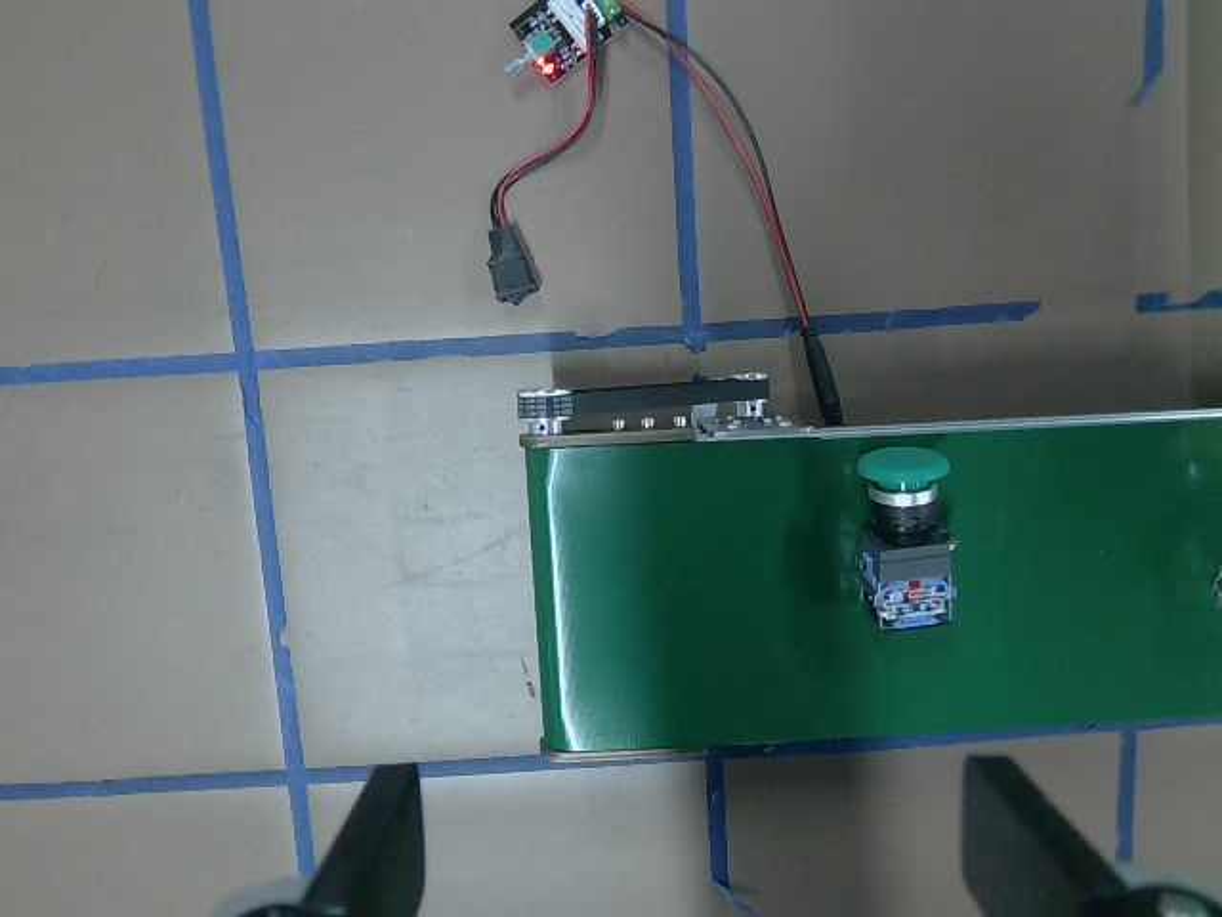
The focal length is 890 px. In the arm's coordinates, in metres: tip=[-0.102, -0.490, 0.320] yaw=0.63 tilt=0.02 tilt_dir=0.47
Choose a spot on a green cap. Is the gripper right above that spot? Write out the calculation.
Green cap: at (902, 469)
Spot straight below the gripper: (637, 522)
Gap right in the picture ≈ 0.116 m
Gap up in the picture ≈ 0.025 m
Picture right, in the arm's axes = (cos(yaw), sin(yaw)) = (cos(0.63), sin(0.63)) = (0.808, 0.589)
Picture up, in the arm's axes = (-sin(yaw), cos(yaw)) = (-0.589, 0.808)
Move = gap right × picture right + gap up × picture up = 0.116 × (0.808, 0.589) + 0.025 × (-0.589, 0.808) = (0.079, 0.089) m
Target = tip + move = (-0.102, -0.490) + (0.079, 0.089) = (-0.023, -0.401) m
Distance to move = √(0.079² + 0.089²) = 0.119 m
Lined up (within 0.02 m)? 0.119 ≥ 0.02, so no
